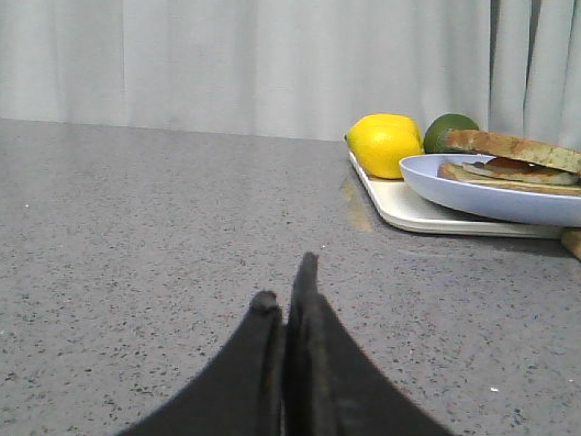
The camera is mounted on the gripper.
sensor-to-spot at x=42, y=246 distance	390 millimetres
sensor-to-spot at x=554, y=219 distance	417 millimetres
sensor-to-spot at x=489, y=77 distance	748 millimetres
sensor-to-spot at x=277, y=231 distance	444 millimetres
